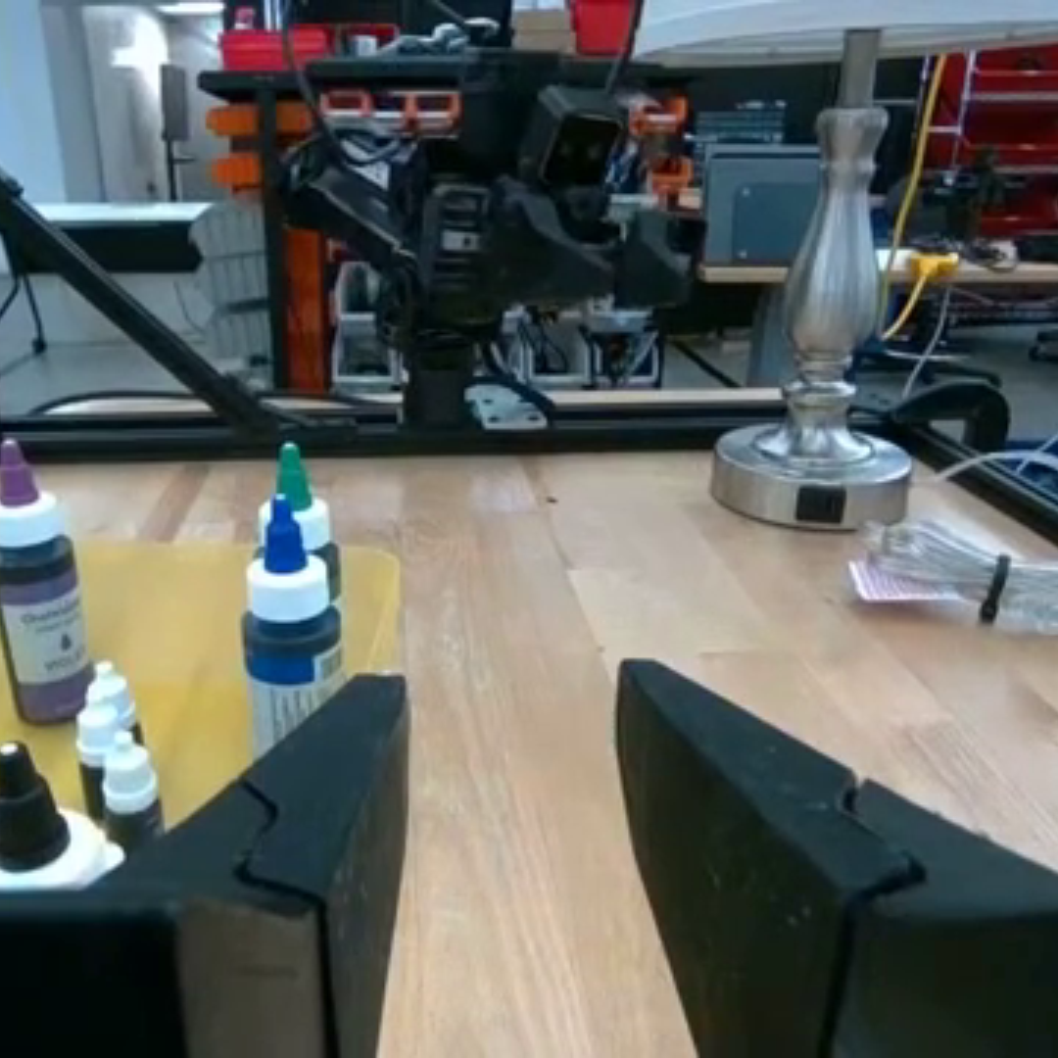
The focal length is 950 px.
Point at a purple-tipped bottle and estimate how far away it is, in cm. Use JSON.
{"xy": [27, 556], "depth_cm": 37.3}
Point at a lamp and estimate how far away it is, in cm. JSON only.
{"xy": [806, 474], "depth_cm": 59.3}
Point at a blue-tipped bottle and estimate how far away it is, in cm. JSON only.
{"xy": [289, 627], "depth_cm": 27.9}
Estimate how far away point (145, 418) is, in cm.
76.2
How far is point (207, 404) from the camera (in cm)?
72.8
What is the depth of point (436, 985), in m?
0.279
